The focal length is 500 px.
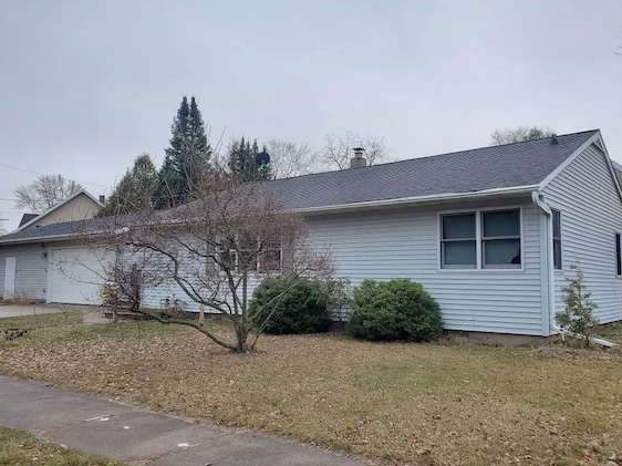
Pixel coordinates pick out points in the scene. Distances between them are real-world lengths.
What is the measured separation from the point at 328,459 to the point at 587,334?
738cm

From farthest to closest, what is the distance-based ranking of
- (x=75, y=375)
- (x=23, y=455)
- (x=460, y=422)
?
(x=75, y=375) → (x=460, y=422) → (x=23, y=455)

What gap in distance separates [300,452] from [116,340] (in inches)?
306

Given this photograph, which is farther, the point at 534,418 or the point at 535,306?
the point at 535,306

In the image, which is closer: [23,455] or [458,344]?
[23,455]

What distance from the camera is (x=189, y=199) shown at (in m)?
9.21

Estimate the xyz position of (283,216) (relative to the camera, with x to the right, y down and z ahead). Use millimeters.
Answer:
(-543, -335, 10026)

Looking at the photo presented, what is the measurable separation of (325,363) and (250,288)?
252 inches

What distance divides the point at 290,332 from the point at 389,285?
8.90ft

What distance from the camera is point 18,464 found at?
4.03m

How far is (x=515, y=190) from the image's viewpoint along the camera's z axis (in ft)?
31.2

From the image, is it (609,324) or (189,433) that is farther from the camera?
(609,324)

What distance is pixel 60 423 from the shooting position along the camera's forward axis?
17.4 feet

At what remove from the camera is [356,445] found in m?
4.46

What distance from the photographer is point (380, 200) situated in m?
11.4

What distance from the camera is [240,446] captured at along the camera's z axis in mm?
4551

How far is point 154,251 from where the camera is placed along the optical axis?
29.0 ft

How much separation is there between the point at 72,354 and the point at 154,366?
2318 mm

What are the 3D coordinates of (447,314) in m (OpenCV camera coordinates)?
(2.94, 1.76, 10.80)

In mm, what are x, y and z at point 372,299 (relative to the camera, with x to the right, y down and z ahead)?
(1289, 1390, 10528)

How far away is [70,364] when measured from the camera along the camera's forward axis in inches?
332

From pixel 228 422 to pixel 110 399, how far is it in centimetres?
200

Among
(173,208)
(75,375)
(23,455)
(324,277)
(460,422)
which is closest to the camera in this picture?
(23,455)
